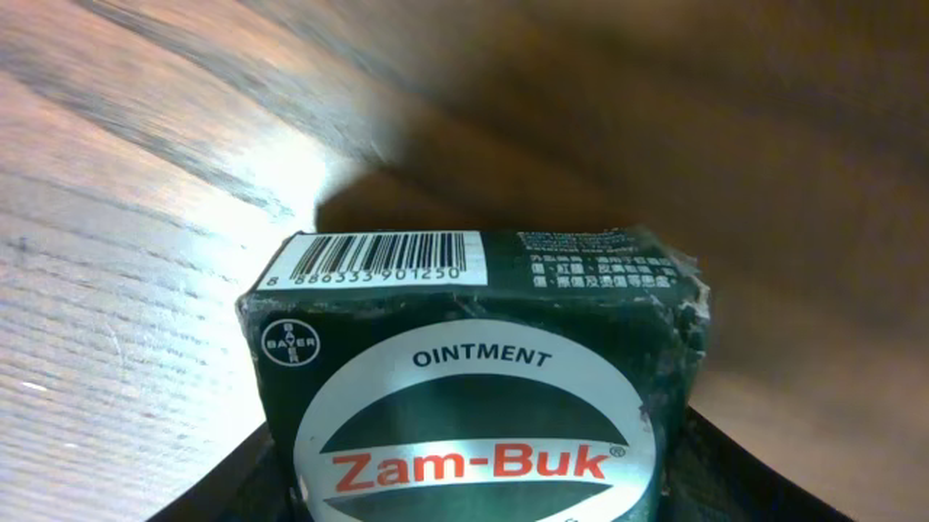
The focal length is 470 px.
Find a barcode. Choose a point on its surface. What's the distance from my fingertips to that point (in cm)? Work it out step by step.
Where the fingertips would meet: pixel (459, 431), depth: about 9.5 cm
Barcode: pixel (382, 258), depth: about 6.9 cm
Forward = object depth - fingertip depth = 6.9 - 9.5 = -2.6 cm
Right of the fingertips: about -1.1 cm
Down from the fingertips: about -3.5 cm
Distance = sqrt(forward^2 + right^2 + down^2) = sqrt((-2.6)^2 + (-1.1)^2 + (-3.5)^2) = 4.5 cm
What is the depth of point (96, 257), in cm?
9.1
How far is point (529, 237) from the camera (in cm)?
7.6
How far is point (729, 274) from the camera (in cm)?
8.6
